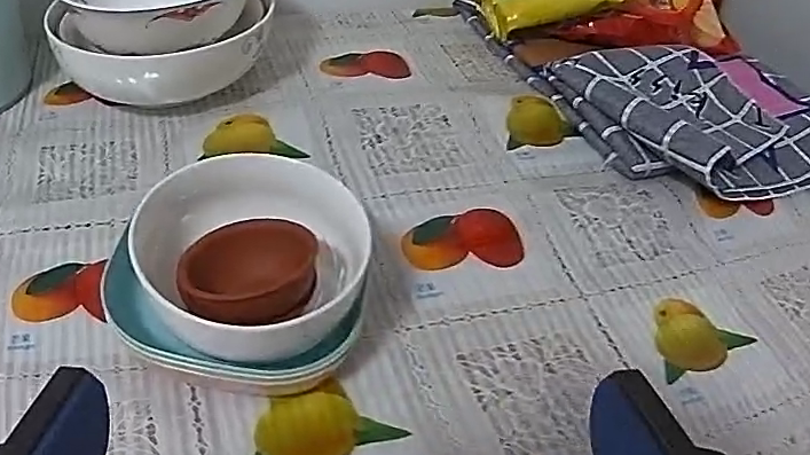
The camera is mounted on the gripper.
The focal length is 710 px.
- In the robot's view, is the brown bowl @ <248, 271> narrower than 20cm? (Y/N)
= Y
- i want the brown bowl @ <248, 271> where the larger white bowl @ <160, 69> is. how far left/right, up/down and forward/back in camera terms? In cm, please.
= left by 8.8, then up by 13.0, then forward by 15.3
